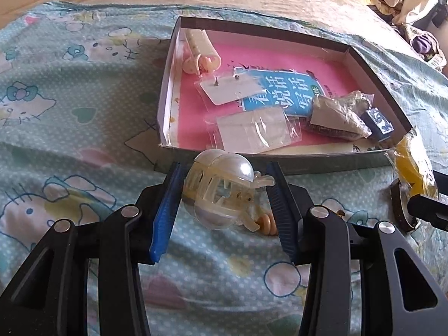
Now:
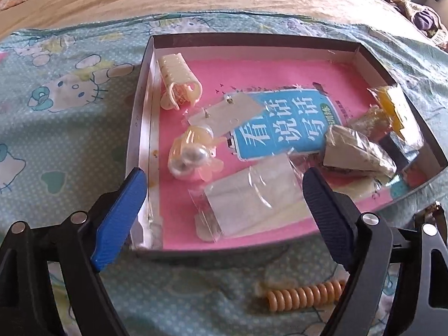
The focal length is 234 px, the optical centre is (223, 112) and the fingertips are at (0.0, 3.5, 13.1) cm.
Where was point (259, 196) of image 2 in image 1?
[258, 133]
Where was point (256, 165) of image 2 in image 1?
[258, 110]
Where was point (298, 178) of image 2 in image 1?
[289, 128]
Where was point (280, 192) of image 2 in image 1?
[274, 135]
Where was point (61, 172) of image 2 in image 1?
[92, 108]
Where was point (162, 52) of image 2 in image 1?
[188, 29]
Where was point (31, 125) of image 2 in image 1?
[67, 70]
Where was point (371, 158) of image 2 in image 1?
[349, 121]
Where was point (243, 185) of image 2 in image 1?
[246, 123]
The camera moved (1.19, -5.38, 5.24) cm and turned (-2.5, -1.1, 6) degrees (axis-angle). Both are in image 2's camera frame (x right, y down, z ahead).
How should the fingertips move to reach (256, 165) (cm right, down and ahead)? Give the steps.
In image 1: (258, 110)
Lens distortion: small
Corrected for the turn = (258, 110) rotated by (2.5, 1.1, -6) degrees = (262, 96)
Parallax in y = 96 - 165 = -69 px
Pixels from centre = 96 - 112 = -16 px
Depth = (focal length * move down - pixels from centre * move ahead) / parallax = (234 * (-5.38) - (-16) * 5.24) / (-69) = (-1258.92 - (-83.84)) / (-69) = -1175.08 / (-69) = 17.0 cm
Right of the camera: about 2.5 cm
Down from the camera: about 4.0 cm
From the fingertips = (right, down, depth) - fingertips = (2.5, 4.0, 17.0) - (0.0, 3.5, 13.1) = (2.5, 0.5, 3.9) cm
Between the fingers? no
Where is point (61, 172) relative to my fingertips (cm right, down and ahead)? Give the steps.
In image 1: (92, 108)
Lens distortion: too large to triangulate
Estimated depth: about 16.8 cm
Right of the camera: about -14.5 cm
Down from the camera: about 5.5 cm
From the fingertips = (right, down, depth) - fingertips = (-14.5, 5.5, 16.8) - (0.0, 3.5, 13.1) = (-14.5, 2.0, 3.7) cm
Between the fingers? no
